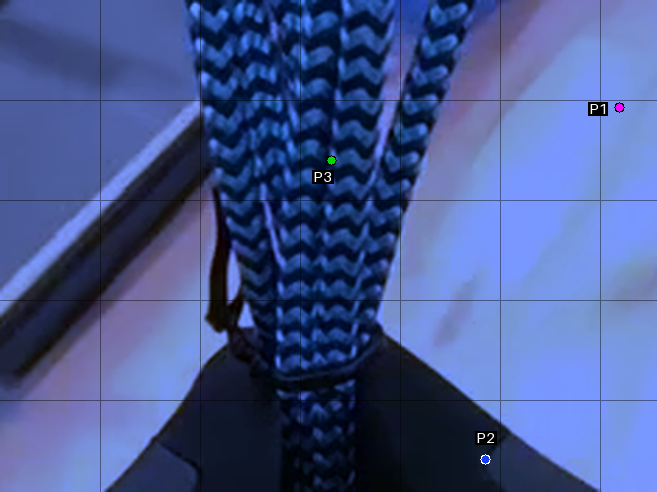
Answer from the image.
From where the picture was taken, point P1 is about 19.7 inches away.
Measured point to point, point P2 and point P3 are 1.1 inches apart.
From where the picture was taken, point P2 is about 2.9 inches away.
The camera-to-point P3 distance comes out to 3.2 inches.
